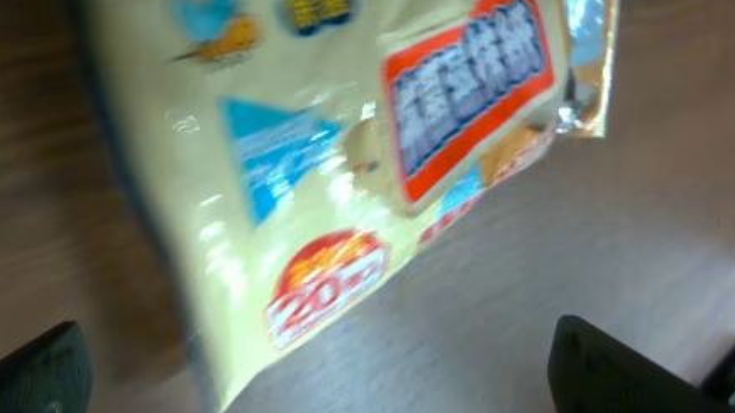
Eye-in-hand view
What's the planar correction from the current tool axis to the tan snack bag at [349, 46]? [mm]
7 millimeters right, 37 millimeters up.
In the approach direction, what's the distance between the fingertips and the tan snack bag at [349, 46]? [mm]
Approximately 59 millimeters.
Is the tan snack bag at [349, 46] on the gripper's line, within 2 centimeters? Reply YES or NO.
NO
